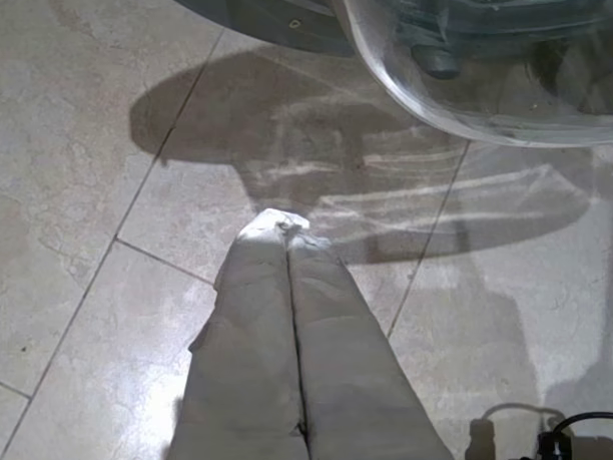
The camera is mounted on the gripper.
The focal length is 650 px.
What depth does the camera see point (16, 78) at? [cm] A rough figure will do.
Approx. 76 cm
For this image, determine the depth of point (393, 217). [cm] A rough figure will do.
Approx. 78 cm
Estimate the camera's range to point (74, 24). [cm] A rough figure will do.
Approx. 79 cm
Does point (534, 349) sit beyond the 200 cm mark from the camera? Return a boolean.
False
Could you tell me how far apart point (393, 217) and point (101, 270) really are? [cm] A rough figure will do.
Approx. 34 cm
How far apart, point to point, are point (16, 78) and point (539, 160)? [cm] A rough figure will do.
Approx. 64 cm
